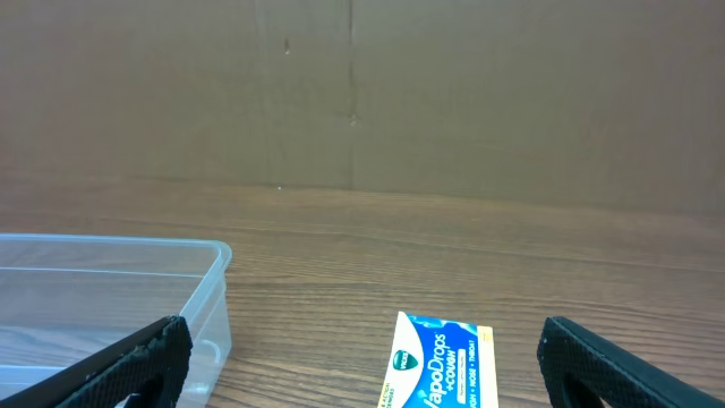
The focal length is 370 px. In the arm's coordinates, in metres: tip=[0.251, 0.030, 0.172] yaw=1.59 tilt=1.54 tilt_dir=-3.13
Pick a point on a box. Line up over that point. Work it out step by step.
Box: at (442, 366)
Spot straight below the gripper: below the image
Error right in the image ≈ 0.063 m
Error up in the image ≈ 0.123 m
Image right, in the arm's axes = (cos(yaw), sin(yaw)) = (cos(1.59), sin(1.59)) = (-0.019, 1.000)
Image up, in the arm's axes = (-sin(yaw), cos(yaw)) = (-1.000, -0.019)
Move = error right · image right + error up · image up = 0.063 · (-0.019, 1.000) + 0.123 · (-1.000, -0.019) = (-0.124, 0.061) m
Goal = tip + move = (0.251, 0.030) + (-0.124, 0.061) = (0.127, 0.091) m
Distance to move = √((-0.124)² + 0.061²) = 0.138 m
Lined up before the move (within 0.02 m)? 0.138 ≥ 0.02, so no
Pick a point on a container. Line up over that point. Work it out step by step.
Container: at (88, 287)
Spot straight below the gripper: below the image
Error right in the image ≈ -0.252 m
Error up in the image ≈ 0.200 m
Image right, in the arm's axes = (cos(yaw), sin(yaw)) = (cos(1.59), sin(1.59)) = (-0.019, 1.000)
Image up, in the arm's axes = (-sin(yaw), cos(yaw)) = (-1.000, -0.019)
Move = error right · image right + error up · image up = -0.252 · (-0.019, 1.000) + 0.200 · (-1.000, -0.019) = (-0.195, -0.256) m
Goal = tip + move = (0.251, 0.030) + (-0.195, -0.256) = (0.056, -0.226) m
Distance to move = √((-0.195)² + (-0.256)²) = 0.322 m
Lined up before the move (within 0.02 m)? 0.322 ≥ 0.02, so no
